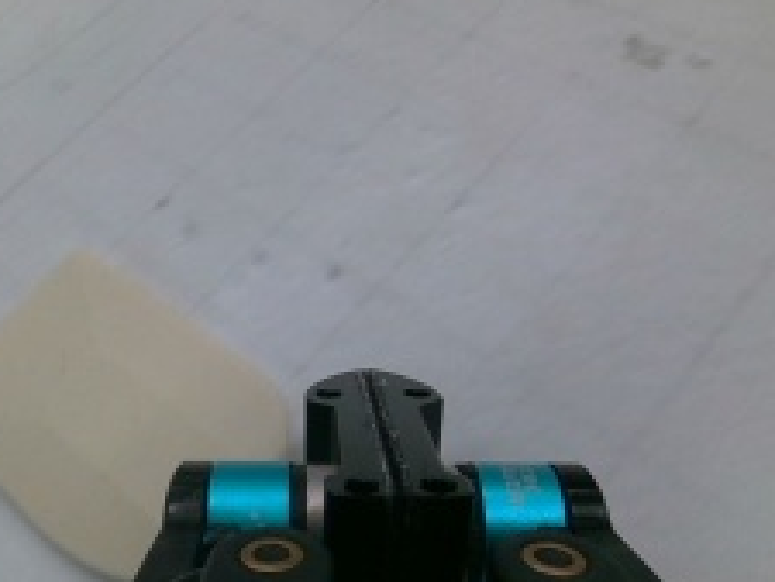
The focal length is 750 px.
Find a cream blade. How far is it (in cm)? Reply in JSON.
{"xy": [105, 404], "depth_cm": 12.7}
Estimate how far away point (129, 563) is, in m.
0.113
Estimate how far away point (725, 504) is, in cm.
10.1
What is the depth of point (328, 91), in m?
0.152
